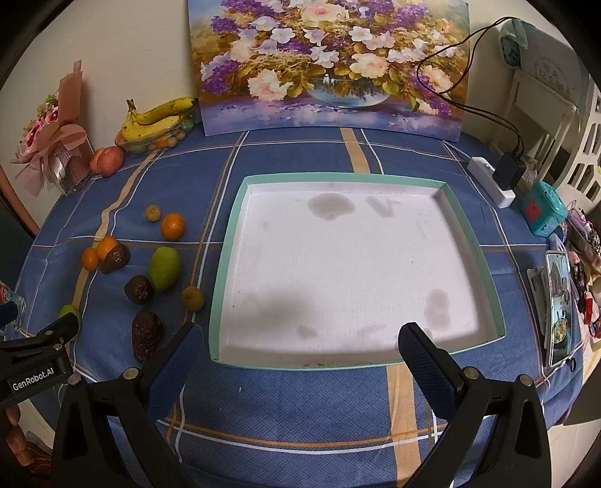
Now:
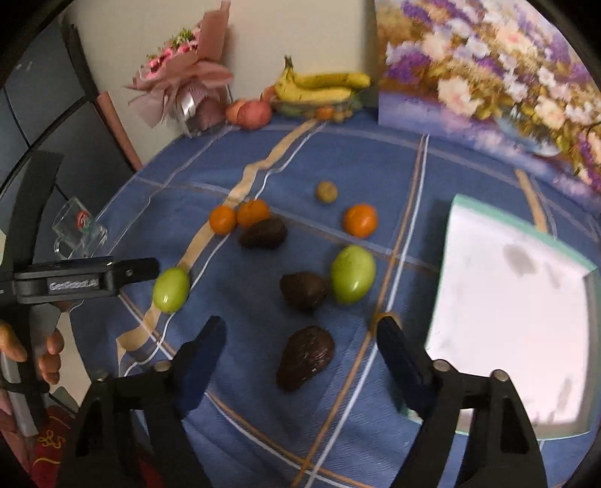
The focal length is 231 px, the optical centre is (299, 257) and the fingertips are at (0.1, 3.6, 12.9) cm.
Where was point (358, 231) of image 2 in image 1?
[171, 234]
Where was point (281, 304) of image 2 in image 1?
[130, 305]
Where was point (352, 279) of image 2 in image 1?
[160, 271]
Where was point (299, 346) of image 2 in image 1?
[135, 327]
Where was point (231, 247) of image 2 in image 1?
[99, 277]
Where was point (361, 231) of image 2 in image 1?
[173, 233]
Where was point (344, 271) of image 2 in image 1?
[153, 267]
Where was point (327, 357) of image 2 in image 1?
[154, 330]
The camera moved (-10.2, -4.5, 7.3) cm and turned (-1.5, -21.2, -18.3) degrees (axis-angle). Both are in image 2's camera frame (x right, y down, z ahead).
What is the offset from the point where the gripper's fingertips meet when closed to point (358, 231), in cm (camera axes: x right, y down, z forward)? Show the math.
Match in image 1: (171, 234)
Lens distortion: too large to triangulate
Depth ≈ 22.6 cm
Right of the camera ≈ 6.0 cm
Down from the camera ≈ -2.7 cm
From the fingertips = (right, down, depth) - fingertips = (6.0, -2.7, 22.6) - (0.1, 3.6, 12.9) = (5.9, -6.3, 9.7) cm
Between the fingers? no
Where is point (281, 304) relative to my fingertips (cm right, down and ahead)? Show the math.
Match in image 1: (130, 305)
Lens distortion: too large to triangulate
Depth ≈ 21.3 cm
Right of the camera = (x - centre x) · depth / focal length = (281 - 299) · 21.3 / 231 = -1.7 cm
Down from the camera = (y - centre y) · depth / focal length = (304 - 257) · 21.3 / 231 = 4.3 cm
From the fingertips = (right, down, depth) - fingertips = (-1.7, 4.3, 21.3) - (0.1, 3.6, 12.9) = (-1.8, 0.7, 8.4) cm
Between the fingers? no
